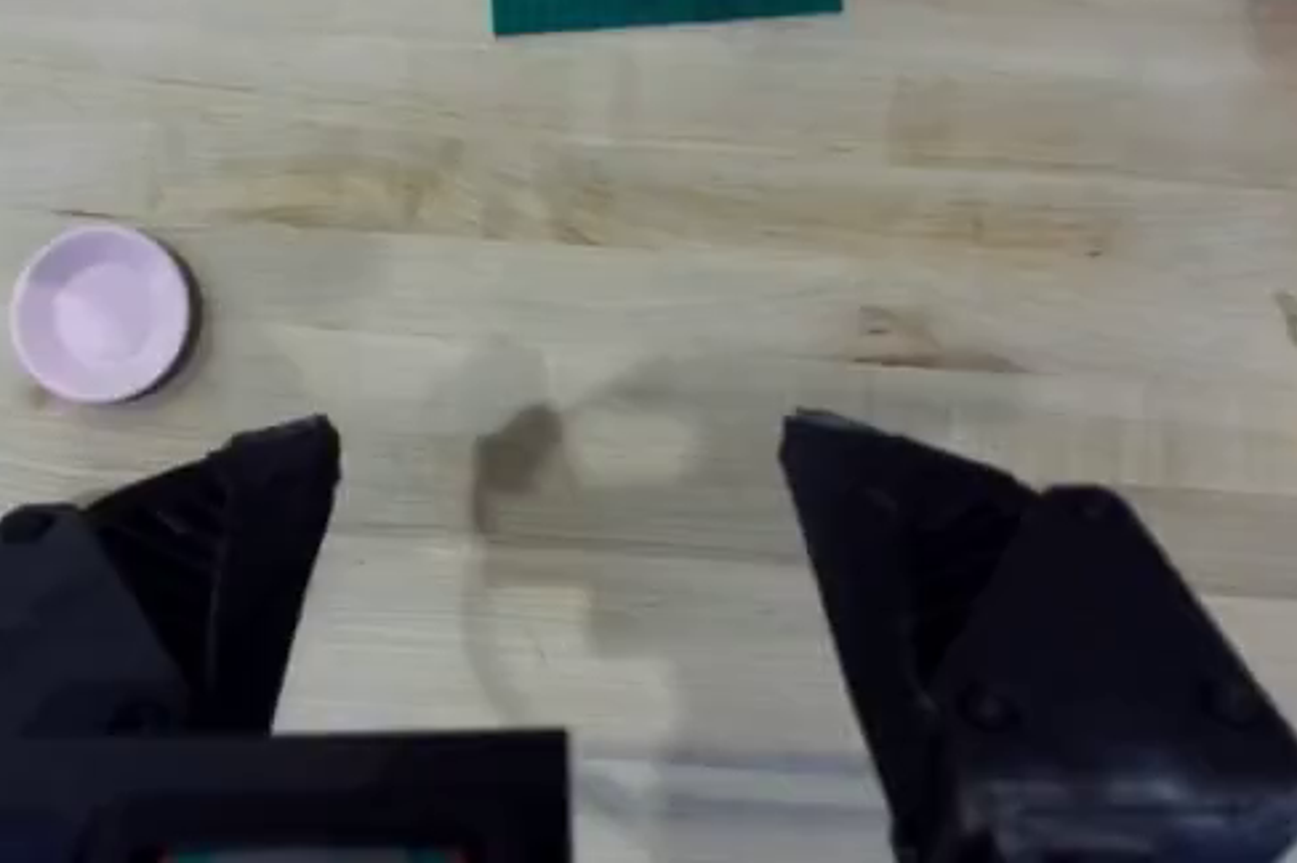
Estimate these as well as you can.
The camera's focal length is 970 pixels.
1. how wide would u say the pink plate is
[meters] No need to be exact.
~0.08 m
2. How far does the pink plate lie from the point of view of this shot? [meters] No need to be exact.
~0.44 m
